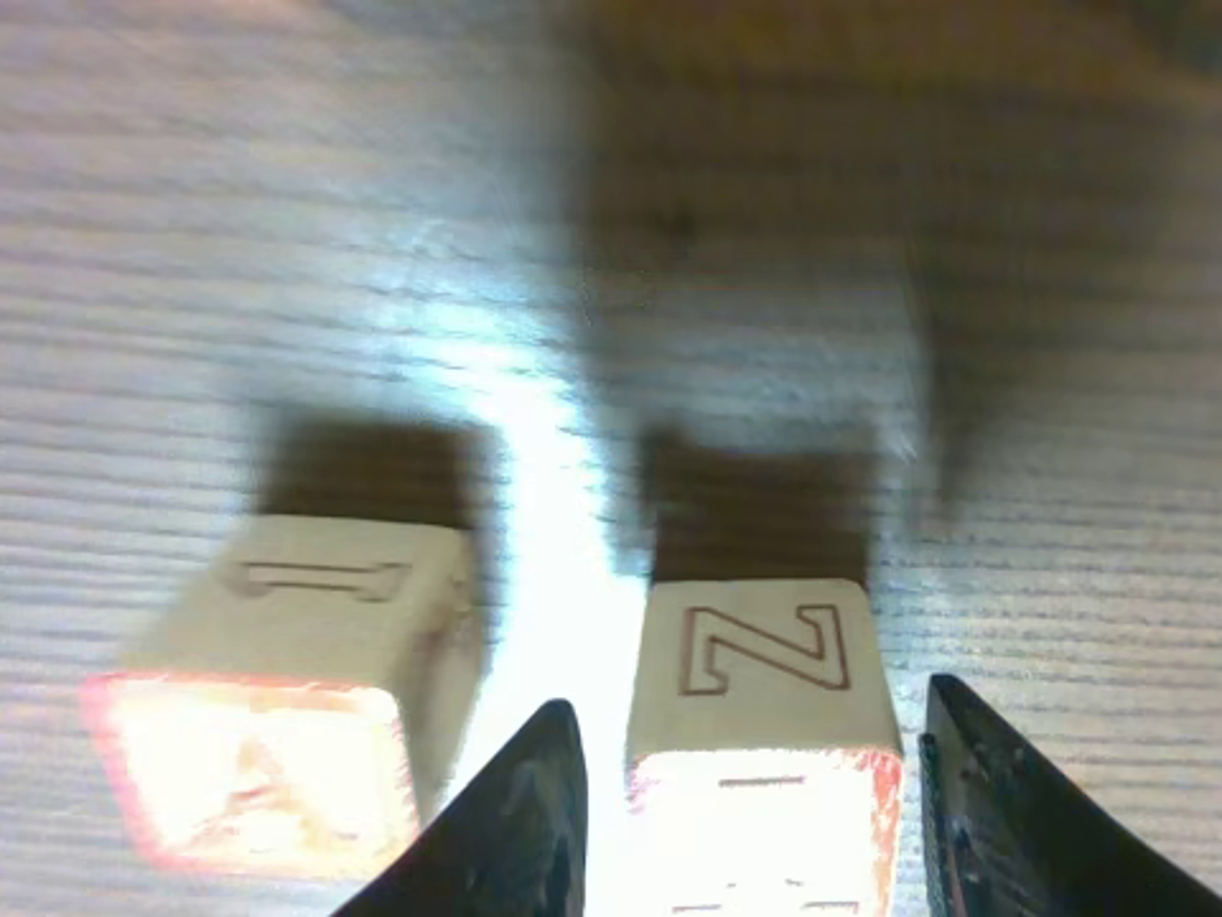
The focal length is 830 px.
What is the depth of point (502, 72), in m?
0.082
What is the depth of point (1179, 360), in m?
0.095
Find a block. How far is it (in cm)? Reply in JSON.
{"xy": [765, 742], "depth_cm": 8.6}
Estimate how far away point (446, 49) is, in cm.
8.1
